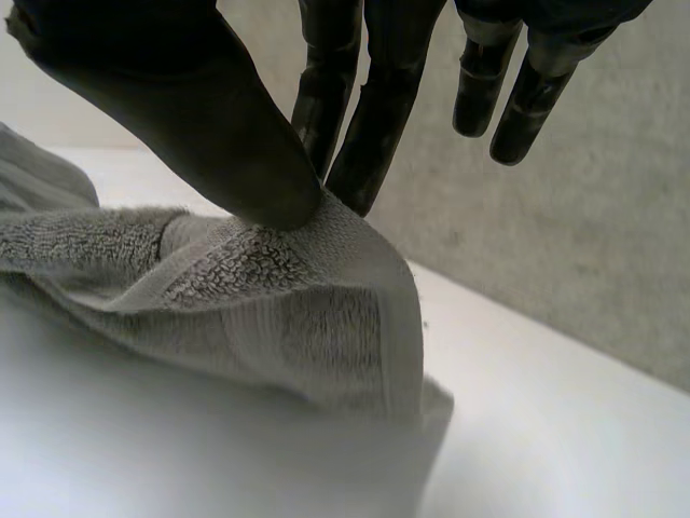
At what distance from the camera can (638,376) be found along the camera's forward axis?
60.2cm

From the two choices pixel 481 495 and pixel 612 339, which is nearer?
pixel 481 495

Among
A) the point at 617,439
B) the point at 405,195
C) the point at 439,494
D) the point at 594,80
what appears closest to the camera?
the point at 439,494

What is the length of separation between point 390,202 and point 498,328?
0.302 metres

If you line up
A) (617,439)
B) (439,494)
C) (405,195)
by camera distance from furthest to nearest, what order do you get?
(405,195)
(617,439)
(439,494)

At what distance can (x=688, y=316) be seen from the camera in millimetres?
573

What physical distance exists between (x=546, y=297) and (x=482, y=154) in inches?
9.84

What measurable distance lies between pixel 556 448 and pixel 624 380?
0.745 ft

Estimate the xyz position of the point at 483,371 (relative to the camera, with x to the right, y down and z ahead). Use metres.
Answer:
(0.176, 0.144, 0.524)

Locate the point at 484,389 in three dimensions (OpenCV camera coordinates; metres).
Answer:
(0.167, 0.156, 0.494)

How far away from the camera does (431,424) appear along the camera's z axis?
1.391 feet

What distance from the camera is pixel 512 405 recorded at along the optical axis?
0.479 m

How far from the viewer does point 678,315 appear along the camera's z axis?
1.900ft

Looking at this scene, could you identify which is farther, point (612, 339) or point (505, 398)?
point (612, 339)

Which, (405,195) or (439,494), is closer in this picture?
(439,494)

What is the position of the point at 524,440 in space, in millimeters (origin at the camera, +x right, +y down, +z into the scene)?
(188, 190, 433)

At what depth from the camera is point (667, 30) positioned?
1.761 ft

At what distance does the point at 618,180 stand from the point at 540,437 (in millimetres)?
378

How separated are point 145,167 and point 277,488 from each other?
2.557ft

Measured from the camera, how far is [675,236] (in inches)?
22.33

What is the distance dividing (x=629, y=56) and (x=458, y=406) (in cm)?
51.1

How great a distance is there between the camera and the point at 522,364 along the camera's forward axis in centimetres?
56.0

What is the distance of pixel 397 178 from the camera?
783mm
